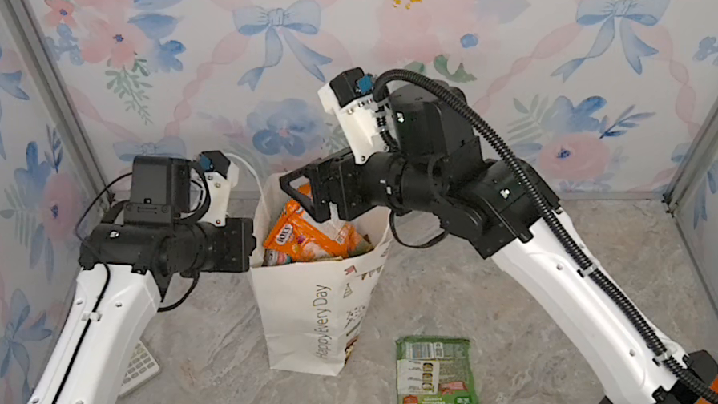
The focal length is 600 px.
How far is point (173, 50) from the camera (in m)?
1.017
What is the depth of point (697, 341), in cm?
102.8
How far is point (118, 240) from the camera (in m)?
0.560
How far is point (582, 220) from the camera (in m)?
1.194
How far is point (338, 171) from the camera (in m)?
0.608
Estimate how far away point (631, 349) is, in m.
0.501
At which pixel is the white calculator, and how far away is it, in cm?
(142, 366), 97.2 cm
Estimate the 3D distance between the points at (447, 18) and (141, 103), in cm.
56.8
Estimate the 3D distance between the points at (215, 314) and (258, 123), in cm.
37.2
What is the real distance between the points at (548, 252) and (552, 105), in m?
0.690
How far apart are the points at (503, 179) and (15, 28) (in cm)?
83.6
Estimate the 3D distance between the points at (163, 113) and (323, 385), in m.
0.588
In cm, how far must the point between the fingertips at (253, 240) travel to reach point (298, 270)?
8.2
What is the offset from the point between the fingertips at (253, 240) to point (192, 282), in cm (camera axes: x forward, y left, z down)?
-11.1, 5.4, 5.3
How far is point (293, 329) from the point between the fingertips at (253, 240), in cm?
15.3
